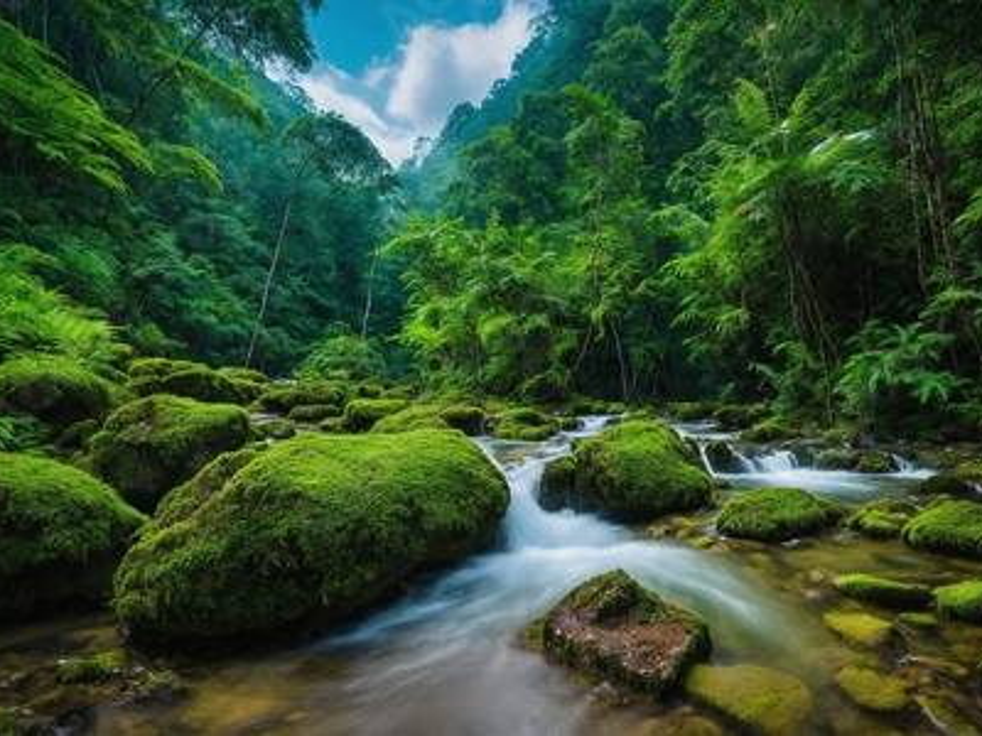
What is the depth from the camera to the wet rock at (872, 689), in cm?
269.0
